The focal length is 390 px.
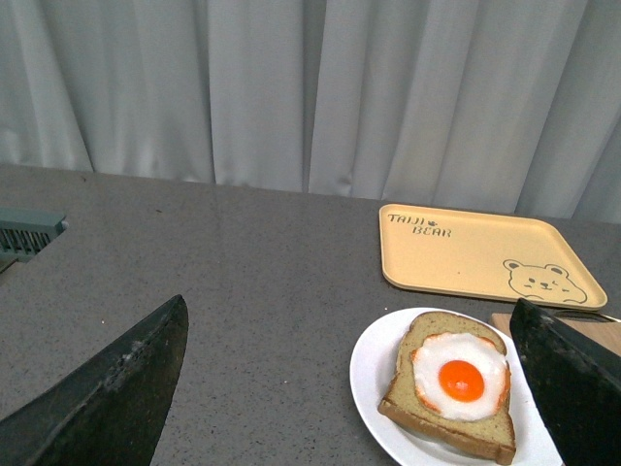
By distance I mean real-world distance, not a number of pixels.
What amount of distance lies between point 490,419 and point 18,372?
45.8cm

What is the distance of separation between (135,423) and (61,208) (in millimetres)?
715

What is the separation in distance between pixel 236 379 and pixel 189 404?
0.05 meters

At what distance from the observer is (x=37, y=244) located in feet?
2.10

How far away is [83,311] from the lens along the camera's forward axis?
18.32 inches

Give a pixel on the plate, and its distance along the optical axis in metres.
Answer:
(375, 375), 0.385 metres

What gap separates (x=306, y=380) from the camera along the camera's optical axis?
0.40 meters

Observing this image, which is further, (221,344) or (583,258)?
(583,258)

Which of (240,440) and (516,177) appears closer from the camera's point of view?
(240,440)

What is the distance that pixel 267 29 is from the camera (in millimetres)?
601

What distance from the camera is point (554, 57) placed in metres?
0.59

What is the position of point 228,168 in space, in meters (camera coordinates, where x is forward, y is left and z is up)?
(0.748, 0.157, 0.135)

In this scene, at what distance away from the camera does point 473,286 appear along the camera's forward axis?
1.795ft

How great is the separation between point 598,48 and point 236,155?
24.11 inches

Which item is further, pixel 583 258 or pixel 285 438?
pixel 583 258

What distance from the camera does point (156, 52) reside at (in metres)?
0.64

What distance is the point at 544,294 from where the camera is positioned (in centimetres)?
54.2

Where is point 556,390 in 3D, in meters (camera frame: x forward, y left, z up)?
(0.081, -0.052, -0.032)
